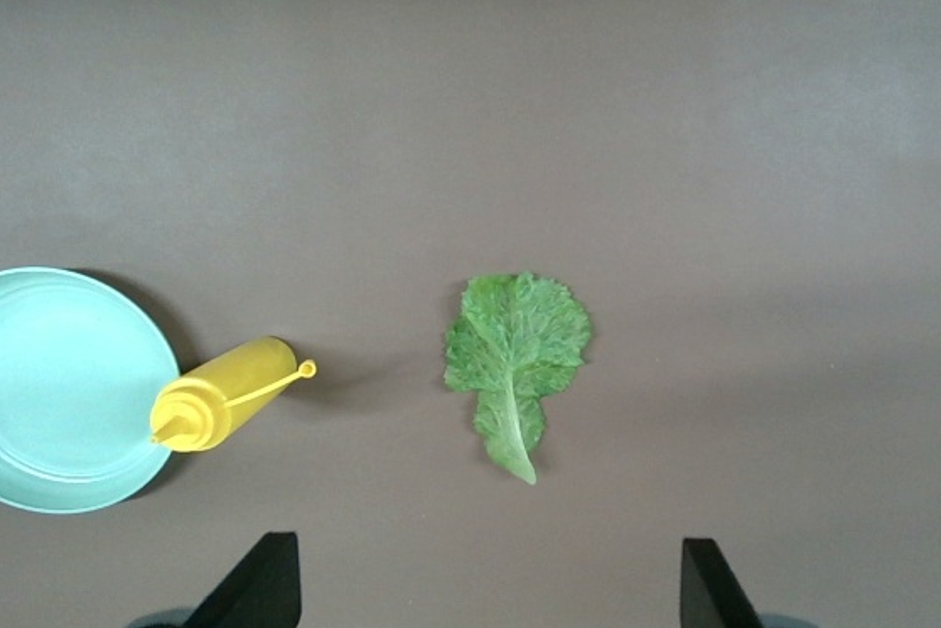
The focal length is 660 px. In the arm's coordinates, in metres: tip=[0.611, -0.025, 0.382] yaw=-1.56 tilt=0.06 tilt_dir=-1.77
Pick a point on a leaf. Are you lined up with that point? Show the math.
Leaf: at (518, 338)
Spot straight below the gripper: (495, 332)
Error right in the image ≈ 0.019 m
Error up in the image ≈ -0.006 m
Image right, in the arm's axes = (cos(yaw), sin(yaw)) = (cos(-1.56), sin(-1.56)) = (0.011, -1.000)
Image up, in the arm's axes = (-sin(yaw), cos(yaw)) = (1.000, 0.011)
Move = error right × image right + error up × image up = 0.019 × (0.011, -1.000) + (-0.006) × (1.000, 0.011) = (-0.006, -0.019) m
Goal = tip + move = (0.611, -0.025) + (-0.006, -0.019) = (0.605, -0.044) m
Distance to move = √((-0.006)² + (-0.019)²) = 0.01992 m
Lined up (within 0.02 m)? 0.01992 < 0.02, so yes
